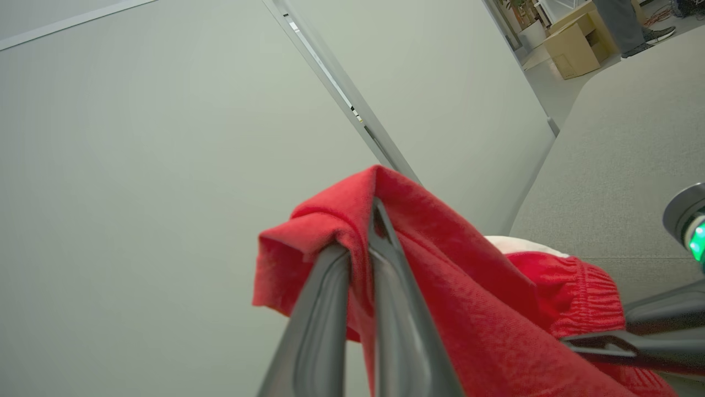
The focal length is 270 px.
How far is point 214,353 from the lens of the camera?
21.35 inches

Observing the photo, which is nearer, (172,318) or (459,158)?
(172,318)

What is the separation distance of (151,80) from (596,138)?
43.05 inches

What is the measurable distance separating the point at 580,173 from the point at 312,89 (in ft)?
2.337

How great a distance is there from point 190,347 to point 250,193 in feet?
1.114

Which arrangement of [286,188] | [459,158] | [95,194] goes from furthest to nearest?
[459,158] → [286,188] → [95,194]

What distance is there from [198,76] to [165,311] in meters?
0.491

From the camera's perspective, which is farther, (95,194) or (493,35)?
(493,35)

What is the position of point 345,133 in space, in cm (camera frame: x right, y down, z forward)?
(-2.6, -20.4, 75.0)

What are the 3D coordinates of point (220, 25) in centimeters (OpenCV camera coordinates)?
(-31.2, -41.8, 60.3)

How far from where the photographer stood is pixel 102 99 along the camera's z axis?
476 millimetres

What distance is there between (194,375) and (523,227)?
0.805 metres

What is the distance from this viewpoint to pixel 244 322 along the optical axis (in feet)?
1.893

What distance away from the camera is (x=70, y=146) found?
44.7 centimetres

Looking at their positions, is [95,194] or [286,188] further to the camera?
[286,188]

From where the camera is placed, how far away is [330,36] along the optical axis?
0.753m

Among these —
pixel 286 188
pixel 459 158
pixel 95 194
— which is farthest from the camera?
pixel 459 158

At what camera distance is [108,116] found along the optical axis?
1.575 feet

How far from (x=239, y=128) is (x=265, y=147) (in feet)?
0.223

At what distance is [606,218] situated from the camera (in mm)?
496

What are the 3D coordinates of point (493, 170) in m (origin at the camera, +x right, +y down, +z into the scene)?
(0.551, -0.142, 1.061)

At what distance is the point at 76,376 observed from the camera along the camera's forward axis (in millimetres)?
416

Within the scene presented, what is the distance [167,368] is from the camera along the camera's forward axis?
49.8 centimetres
